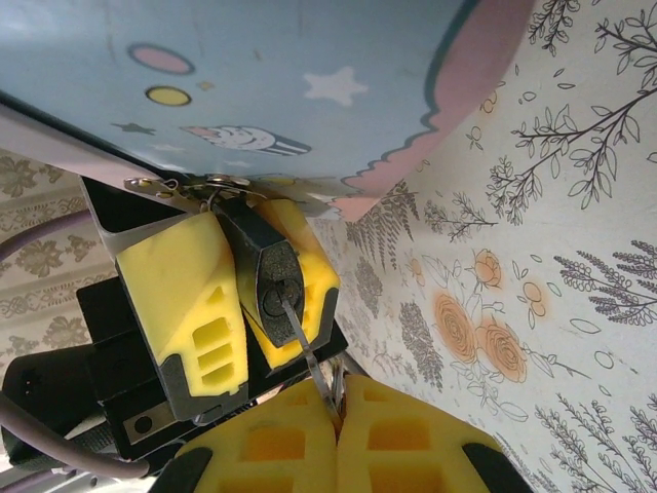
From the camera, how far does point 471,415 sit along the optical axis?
22.9 cm

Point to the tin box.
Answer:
(308,82)

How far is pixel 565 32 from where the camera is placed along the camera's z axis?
0.108 meters

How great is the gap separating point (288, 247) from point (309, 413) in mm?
37

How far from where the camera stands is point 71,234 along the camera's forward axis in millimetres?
690

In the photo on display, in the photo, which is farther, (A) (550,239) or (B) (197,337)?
(A) (550,239)

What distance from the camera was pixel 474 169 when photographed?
0.163m

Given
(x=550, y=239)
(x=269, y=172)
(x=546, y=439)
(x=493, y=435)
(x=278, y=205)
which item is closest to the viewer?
(x=269, y=172)

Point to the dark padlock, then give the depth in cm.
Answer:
(269, 275), 9.4 cm

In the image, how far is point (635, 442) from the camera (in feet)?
0.403

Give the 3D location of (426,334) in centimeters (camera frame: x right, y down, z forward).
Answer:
(6.1, 5.7, 25.9)

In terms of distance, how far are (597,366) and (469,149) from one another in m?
0.090

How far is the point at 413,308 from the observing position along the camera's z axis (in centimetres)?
26.8

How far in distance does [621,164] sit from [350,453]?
9.9cm

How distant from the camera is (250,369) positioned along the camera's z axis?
15.3cm

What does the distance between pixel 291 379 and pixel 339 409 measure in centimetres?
9.0

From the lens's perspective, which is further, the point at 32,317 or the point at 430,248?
the point at 32,317

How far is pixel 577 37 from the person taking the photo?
4.13 inches

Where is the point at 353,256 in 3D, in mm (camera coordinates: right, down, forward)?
(21, 9, 373)

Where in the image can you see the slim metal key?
(304, 347)
